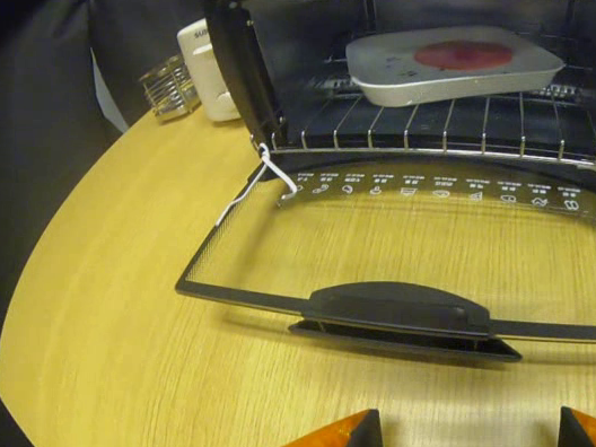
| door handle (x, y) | 404,309 |
